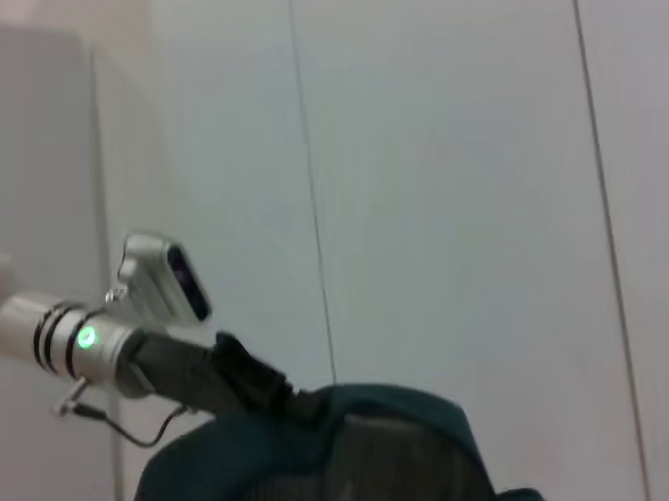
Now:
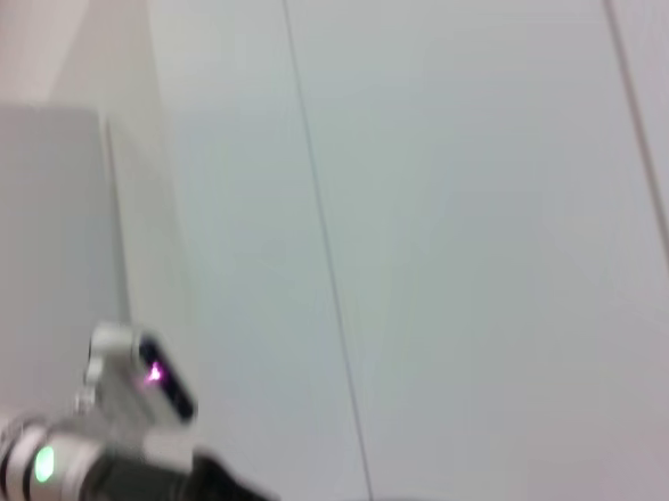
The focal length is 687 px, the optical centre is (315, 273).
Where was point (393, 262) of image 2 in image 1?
[373, 221]
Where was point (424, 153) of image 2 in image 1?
[407, 127]
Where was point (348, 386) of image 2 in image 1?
[323, 327]
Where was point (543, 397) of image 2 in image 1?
[490, 342]
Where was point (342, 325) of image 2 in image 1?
[322, 273]
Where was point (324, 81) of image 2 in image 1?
[321, 51]
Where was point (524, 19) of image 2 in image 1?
[503, 21]
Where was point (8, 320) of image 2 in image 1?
out of view
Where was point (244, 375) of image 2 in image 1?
[226, 313]
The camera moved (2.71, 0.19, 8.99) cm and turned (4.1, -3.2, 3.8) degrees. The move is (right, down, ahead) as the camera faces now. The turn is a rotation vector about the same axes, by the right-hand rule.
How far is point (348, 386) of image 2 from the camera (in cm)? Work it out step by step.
In image 1: (323, 327)
Lens distortion: small
With the camera's turn undone = (323, 327) rotated by (-4.1, 3.2, -3.8) degrees = (367, 375)
Parallax in x = 367 - 348 = 19 px
Pixels from centre = 367 - 315 = 52 px
Depth = (focal length * move right - pixels from centre * move ahead) / parallax = (687 * 2.71 - 52 * 8.99) / 19 = (1861.77 - 467.48) / 19 = 1394.29 / 19 = 73.4 cm
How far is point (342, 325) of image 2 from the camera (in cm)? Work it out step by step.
In image 1: (322, 273)
Lens distortion: small
With the camera's turn undone = (322, 273) rotated by (-4.1, 3.2, -3.8) degrees = (362, 321)
Parallax in x = 362 - 342 = 20 px
Pixels from centre = 362 - 315 = 47 px
Depth = (focal length * move right - pixels from centre * move ahead) / parallax = (687 * 2.71 - 47 * 8.99) / 20 = (1861.77 - 422.53) / 20 = 1439.24 / 20 = 72.0 cm
